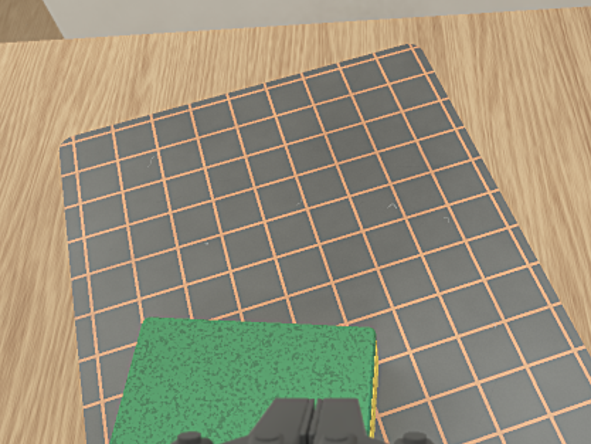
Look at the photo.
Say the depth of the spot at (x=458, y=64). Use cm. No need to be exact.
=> The camera sees the spot at (x=458, y=64) at a depth of 43 cm.
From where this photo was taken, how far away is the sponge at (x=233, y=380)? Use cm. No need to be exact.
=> Seen from the camera, the sponge at (x=233, y=380) lies at a depth of 29 cm.
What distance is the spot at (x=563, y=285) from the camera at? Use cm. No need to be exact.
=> The depth of the spot at (x=563, y=285) is 33 cm.
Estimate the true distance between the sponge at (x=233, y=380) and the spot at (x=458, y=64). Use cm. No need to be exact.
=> A string stretched from the sponge at (x=233, y=380) to the spot at (x=458, y=64) would measure 27 cm.
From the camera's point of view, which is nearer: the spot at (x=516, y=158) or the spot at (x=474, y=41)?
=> Between the spot at (x=474, y=41) and the spot at (x=516, y=158), the nearer to the camera turns out to be the spot at (x=516, y=158).
